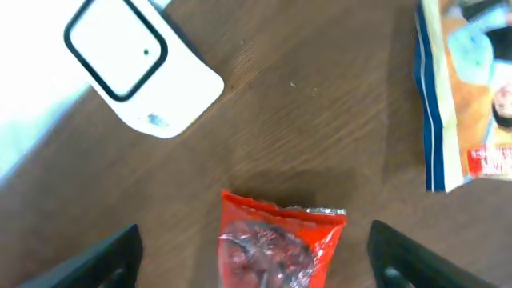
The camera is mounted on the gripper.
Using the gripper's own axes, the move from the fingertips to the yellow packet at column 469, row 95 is 131 millimetres to the right, 30 millimetres up and 85 millimetres forward.
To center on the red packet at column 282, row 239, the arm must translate right.
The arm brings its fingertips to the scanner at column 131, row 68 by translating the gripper 109 millimetres to the left, 33 millimetres up and 161 millimetres forward.
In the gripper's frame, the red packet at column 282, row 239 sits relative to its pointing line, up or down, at 88 millimetres down.
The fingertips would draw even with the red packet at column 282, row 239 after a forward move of 83 millimetres.
